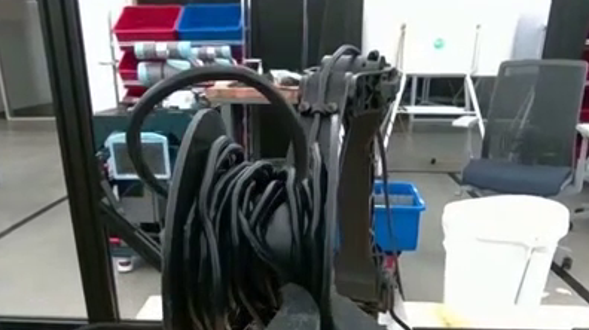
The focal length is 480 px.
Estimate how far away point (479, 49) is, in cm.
447.5
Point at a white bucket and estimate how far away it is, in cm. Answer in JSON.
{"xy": [503, 229], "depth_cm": 164.6}
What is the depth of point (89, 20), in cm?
405.9
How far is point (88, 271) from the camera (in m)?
0.65
